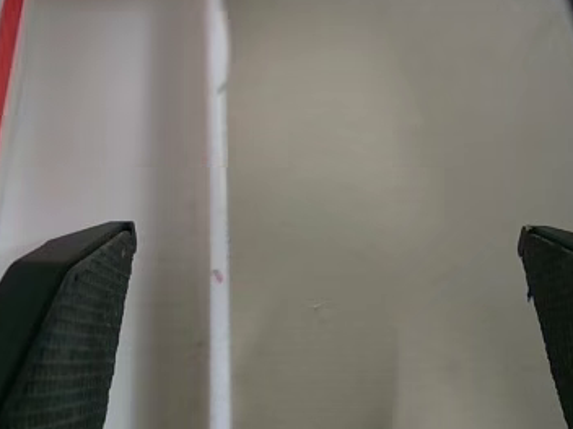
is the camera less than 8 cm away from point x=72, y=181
no
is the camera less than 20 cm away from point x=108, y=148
yes
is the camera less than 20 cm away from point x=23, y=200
yes
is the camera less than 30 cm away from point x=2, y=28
yes
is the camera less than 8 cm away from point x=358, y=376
no
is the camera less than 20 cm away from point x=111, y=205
yes
